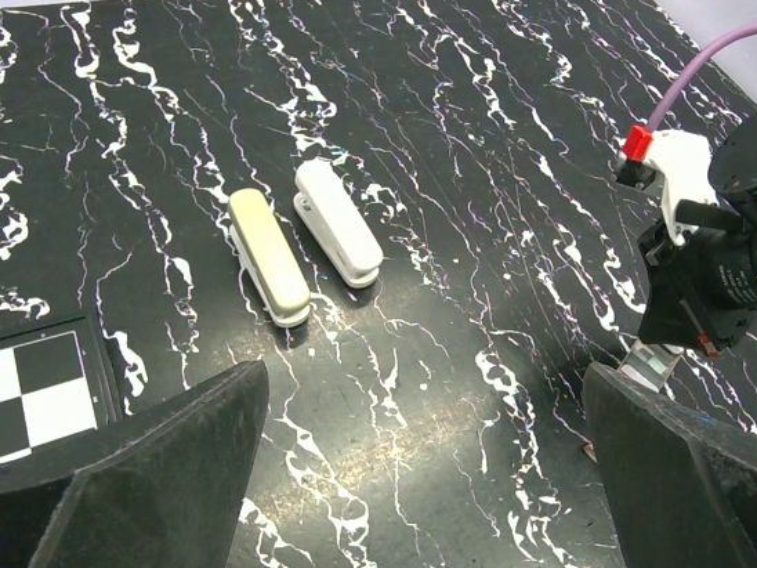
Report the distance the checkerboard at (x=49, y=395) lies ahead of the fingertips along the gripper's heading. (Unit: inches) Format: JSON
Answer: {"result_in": 3.7}
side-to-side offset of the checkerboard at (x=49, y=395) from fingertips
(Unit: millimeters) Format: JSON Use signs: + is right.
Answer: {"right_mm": -241}
